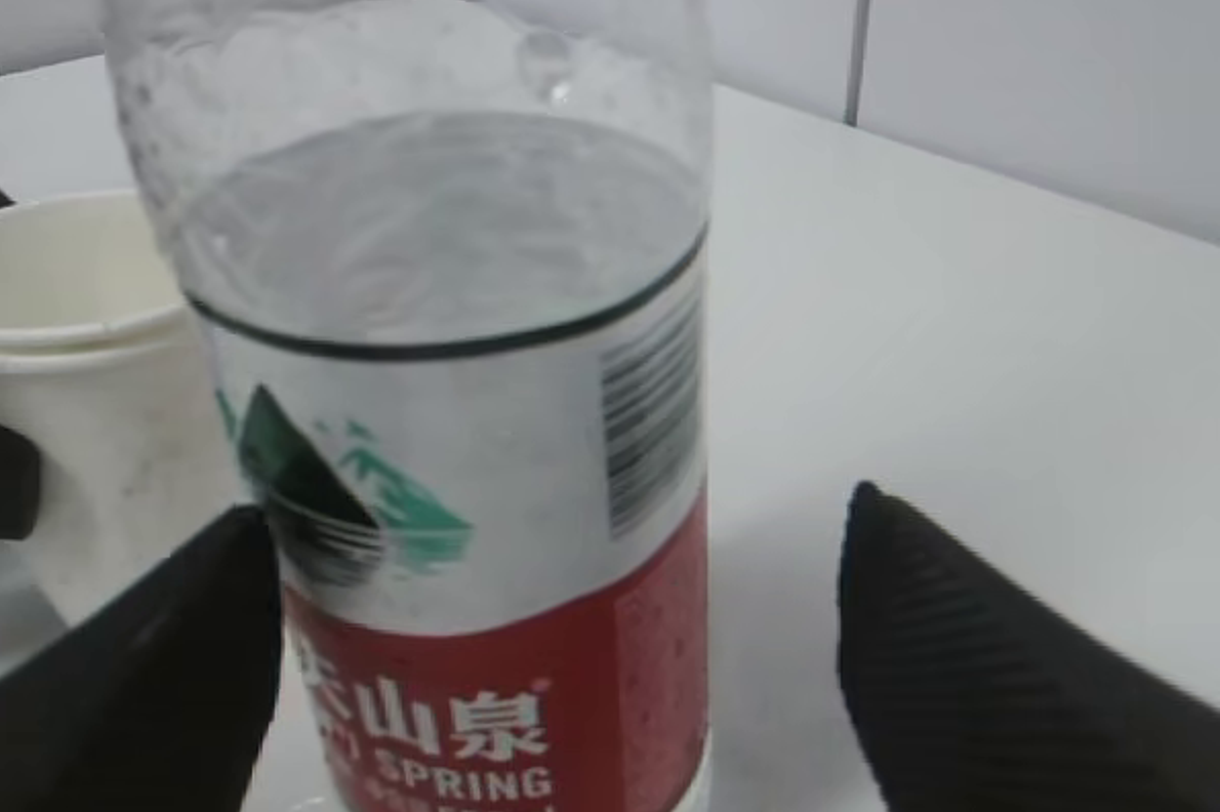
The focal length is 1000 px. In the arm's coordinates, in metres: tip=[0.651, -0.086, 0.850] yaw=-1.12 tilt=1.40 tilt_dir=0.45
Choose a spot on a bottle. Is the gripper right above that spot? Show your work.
Bottle: at (484, 581)
Going straight down, the gripper lands at: (558, 567)
Offset right in the image ≈ -0.007 m
Offset up in the image ≈ -0.009 m
Image right, in the arm's axes = (cos(yaw), sin(yaw)) = (cos(-1.12), sin(-1.12)) = (0.436, -0.900)
Image up, in the arm's axes = (-sin(yaw), cos(yaw)) = (0.900, 0.436)
Move = offset right × image right + offset up × image up = -0.007 × (0.436, -0.900) + (-0.009) × (0.900, 0.436) = (-0.011, 0.002) m
New position = tip + move = (0.651, -0.086) + (-0.011, 0.002) = (0.640, -0.084) m
Length of the move = √((-0.011)² + 0.002²) = 0.011 m
Lined up (within 0.02 m)? 0.011 < 0.02, so yes
